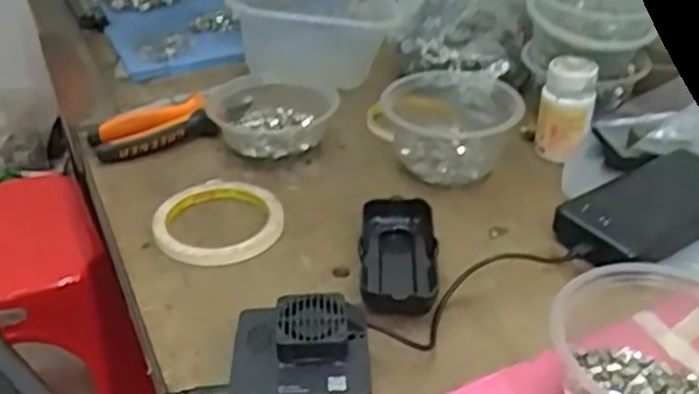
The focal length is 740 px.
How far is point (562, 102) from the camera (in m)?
0.622
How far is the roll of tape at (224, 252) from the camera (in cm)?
58.0
